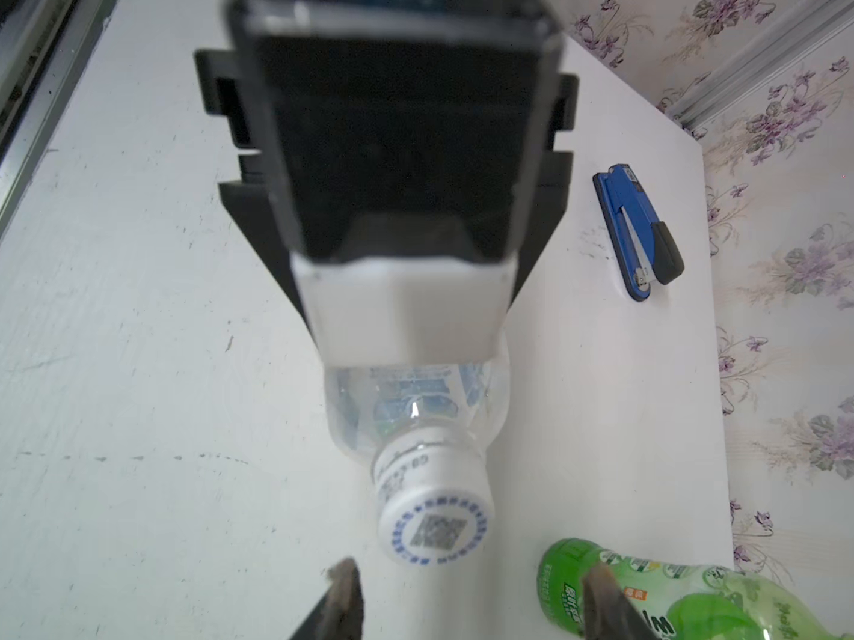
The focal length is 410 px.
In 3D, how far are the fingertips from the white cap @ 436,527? It's 1.5 cm.
